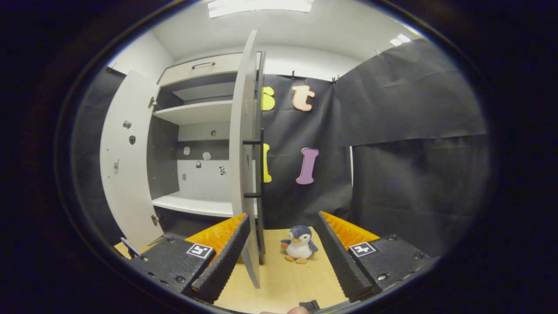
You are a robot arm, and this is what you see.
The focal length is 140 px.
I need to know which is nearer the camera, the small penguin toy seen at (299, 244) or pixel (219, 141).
The small penguin toy seen at (299, 244).
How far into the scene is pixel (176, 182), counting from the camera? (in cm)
Around 66.5 cm.
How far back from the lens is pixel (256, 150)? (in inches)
Around 17.1 in.
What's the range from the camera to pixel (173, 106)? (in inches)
Around 21.7 in.
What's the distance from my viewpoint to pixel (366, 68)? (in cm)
Around 63.0 cm.
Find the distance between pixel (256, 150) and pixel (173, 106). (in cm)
Around 60.4 cm.
